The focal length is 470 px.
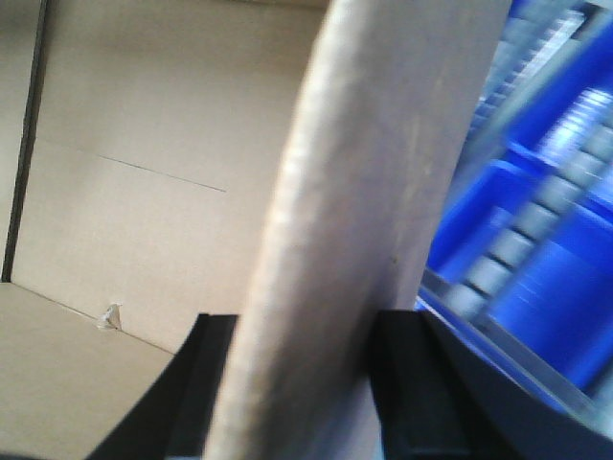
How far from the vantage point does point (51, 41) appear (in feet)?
1.304

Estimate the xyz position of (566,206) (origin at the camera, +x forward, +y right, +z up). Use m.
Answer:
(0.468, 0.257, 0.007)

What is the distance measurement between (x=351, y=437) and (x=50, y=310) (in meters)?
0.334

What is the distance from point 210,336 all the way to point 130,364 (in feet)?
0.889

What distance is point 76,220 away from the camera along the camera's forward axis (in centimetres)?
39.0

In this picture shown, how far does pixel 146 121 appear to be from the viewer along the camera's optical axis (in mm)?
371

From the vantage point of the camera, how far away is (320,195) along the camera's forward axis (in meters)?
0.070

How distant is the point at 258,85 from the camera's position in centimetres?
33.7

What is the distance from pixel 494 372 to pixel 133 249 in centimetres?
33.1

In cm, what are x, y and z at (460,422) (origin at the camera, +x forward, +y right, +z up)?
(7.5, 2.5, -3.3)

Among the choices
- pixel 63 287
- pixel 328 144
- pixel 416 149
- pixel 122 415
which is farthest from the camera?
pixel 63 287

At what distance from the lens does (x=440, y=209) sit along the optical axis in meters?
0.199

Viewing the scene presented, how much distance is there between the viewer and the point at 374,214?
0.308 ft

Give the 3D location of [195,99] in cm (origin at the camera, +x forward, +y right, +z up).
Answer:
(35.4, -8.1, 8.6)

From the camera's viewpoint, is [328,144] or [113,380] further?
[113,380]

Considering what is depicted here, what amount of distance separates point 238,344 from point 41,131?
40.5cm

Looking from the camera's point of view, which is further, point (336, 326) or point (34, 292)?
point (34, 292)

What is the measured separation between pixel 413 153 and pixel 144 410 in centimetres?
7.9

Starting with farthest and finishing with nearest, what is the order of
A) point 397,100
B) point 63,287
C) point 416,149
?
point 63,287 → point 416,149 → point 397,100

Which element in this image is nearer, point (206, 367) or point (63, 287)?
point (206, 367)

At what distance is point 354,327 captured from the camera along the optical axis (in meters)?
0.097

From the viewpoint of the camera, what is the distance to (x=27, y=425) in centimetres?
25.4

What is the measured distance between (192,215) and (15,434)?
0.170m
